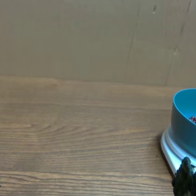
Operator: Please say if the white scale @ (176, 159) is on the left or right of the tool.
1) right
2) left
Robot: 1)
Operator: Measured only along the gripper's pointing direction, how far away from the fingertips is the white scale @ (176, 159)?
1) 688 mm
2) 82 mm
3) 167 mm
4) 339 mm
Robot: 3)
